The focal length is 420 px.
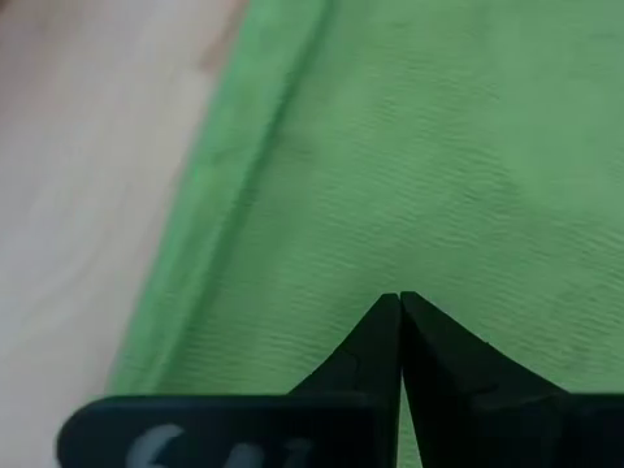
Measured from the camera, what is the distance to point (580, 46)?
0.410 feet

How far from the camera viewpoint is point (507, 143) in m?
0.121

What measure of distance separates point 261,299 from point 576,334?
8.8 centimetres

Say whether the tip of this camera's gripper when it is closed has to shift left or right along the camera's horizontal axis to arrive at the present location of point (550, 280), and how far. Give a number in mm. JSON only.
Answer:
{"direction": "right", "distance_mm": 46}

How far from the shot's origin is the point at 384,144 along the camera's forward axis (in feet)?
0.409

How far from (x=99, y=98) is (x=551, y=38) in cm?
14.3

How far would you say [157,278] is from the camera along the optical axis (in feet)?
0.404

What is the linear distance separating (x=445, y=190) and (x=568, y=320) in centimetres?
5.0

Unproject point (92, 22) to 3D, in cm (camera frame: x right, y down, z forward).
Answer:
(-6.9, -6.7, 14.1)

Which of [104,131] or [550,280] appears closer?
[550,280]

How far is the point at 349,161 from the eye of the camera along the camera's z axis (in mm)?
125

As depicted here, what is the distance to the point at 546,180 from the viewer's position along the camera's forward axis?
0.118 metres

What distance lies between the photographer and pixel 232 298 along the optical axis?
0.120m

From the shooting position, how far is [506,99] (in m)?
0.124

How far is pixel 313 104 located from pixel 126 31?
64 millimetres

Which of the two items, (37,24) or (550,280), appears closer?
(550,280)

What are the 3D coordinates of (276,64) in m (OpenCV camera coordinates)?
(-0.011, -0.053, 0.133)

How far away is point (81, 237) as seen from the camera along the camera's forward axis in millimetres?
128

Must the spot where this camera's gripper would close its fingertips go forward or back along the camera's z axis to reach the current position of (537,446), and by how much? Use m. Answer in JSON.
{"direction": "back", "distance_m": 0.071}

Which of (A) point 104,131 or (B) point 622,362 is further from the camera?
(A) point 104,131

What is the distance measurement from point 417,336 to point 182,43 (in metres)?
0.115

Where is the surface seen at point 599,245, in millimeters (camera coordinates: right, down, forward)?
(83, 3, 113)

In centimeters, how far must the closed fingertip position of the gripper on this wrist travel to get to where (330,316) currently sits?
1.9

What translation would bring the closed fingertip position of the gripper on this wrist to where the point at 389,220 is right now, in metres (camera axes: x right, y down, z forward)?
(0.000, -0.024, 0.013)

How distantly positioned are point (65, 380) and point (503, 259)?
0.125 metres
